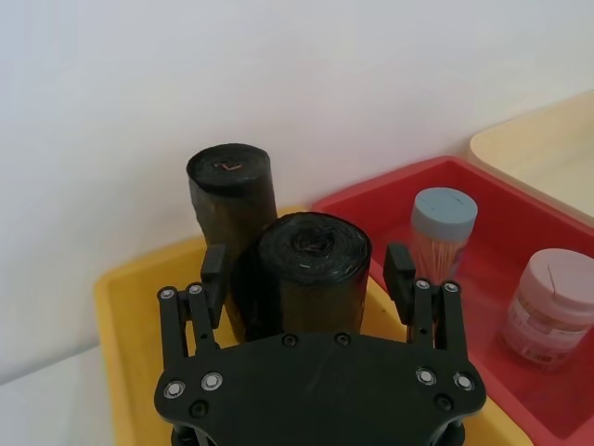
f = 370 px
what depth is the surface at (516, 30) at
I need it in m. ~0.375 metres.
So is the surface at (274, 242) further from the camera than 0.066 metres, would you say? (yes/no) Yes.
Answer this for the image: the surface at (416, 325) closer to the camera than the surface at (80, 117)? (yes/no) Yes.
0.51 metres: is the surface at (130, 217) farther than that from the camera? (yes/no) No.
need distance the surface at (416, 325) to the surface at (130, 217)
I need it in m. ~0.216 metres.
